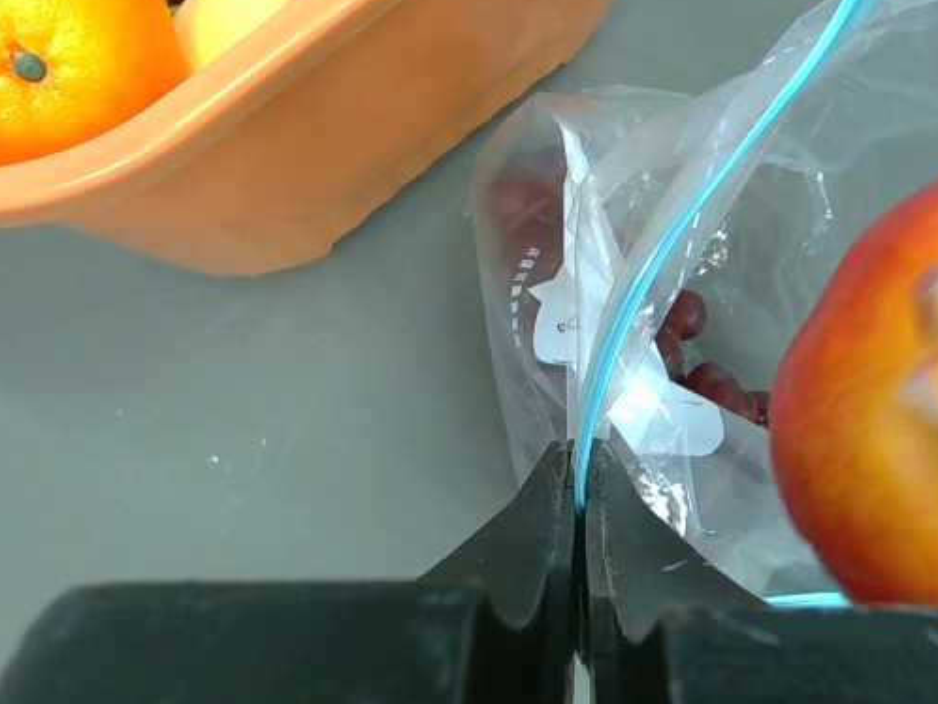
[request] What distance is the orange located at [70, 42] from the robot's fingertips?
[reply] Approx. 16.0 centimeters
